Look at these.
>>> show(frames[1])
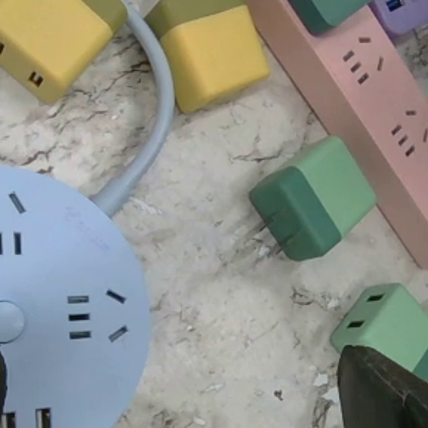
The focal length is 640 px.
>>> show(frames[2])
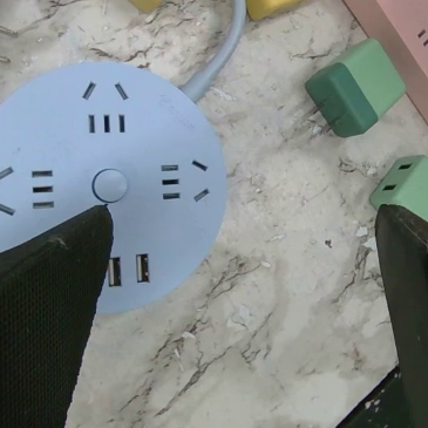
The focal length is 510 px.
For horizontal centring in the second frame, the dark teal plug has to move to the left.
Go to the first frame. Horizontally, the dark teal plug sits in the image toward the right.
